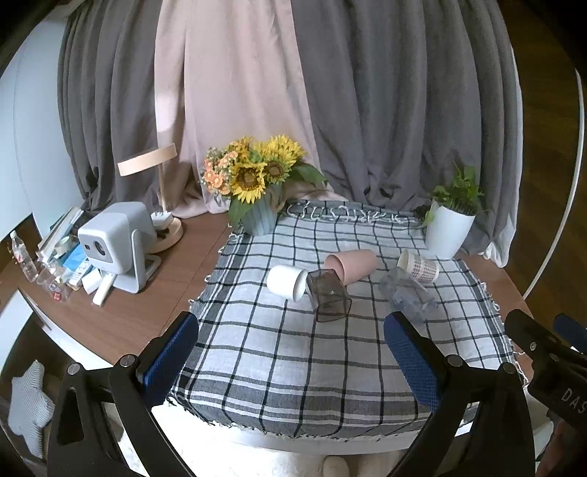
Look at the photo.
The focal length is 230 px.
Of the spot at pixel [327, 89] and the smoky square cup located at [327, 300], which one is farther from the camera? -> The spot at pixel [327, 89] sits farther back.
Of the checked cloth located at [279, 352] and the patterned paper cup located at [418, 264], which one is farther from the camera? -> The patterned paper cup sits farther back.
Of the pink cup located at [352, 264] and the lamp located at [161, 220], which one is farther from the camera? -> The lamp sits farther back.
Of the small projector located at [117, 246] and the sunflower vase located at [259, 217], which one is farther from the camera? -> The sunflower vase sits farther back.
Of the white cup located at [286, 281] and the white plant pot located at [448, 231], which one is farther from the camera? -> The white plant pot sits farther back.
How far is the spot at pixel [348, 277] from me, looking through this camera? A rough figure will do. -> Around 17in.
